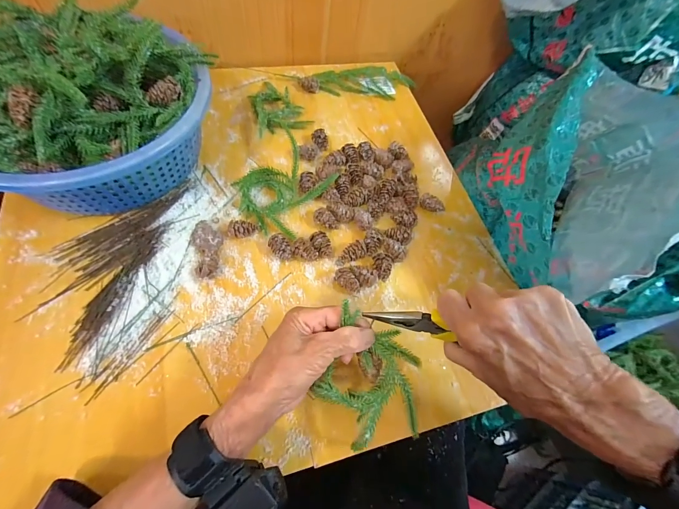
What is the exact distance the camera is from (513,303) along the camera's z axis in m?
0.210

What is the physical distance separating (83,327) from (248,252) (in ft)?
0.589

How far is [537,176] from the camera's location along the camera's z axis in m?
0.308

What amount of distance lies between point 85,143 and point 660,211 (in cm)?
70.1

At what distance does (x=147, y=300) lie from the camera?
0.329 meters

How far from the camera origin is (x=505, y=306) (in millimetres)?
210

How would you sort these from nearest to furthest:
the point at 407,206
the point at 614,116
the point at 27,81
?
the point at 27,81, the point at 407,206, the point at 614,116

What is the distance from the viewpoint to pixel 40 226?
14.77 inches

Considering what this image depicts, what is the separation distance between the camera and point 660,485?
16.8 cm

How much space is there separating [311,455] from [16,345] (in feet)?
1.001

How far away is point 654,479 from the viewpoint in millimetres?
169

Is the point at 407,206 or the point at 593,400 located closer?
the point at 593,400

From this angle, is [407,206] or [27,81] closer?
[27,81]

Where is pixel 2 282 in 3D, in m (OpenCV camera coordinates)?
(-0.358, 0.030, 0.328)

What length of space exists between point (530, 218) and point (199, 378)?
14.41 inches

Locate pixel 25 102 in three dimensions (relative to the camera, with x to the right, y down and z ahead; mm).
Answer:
(-285, -138, 281)

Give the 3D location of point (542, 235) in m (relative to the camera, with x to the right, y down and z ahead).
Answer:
(0.197, -0.019, 0.301)

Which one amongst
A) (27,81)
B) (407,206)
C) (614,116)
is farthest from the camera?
(614,116)

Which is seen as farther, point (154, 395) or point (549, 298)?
point (154, 395)

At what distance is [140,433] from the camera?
284 mm

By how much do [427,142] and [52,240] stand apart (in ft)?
1.728

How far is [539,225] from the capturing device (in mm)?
302

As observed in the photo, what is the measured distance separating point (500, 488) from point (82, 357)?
0.884 meters
